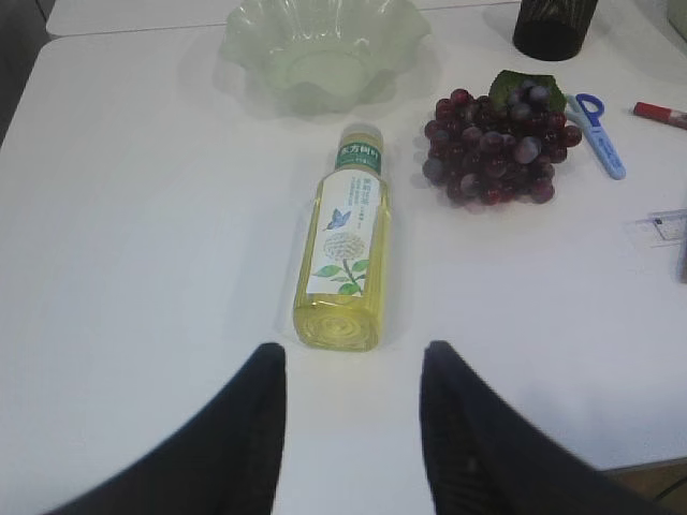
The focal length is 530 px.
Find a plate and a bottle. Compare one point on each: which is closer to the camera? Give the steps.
Plate: at (322, 54), depth ≈ 61.8 cm
Bottle: at (347, 240), depth ≈ 37.1 cm
Compare the depths: 37.1 < 61.8
Answer: bottle
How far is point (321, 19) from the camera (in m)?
0.621
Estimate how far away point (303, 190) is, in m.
0.487
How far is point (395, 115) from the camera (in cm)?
55.3
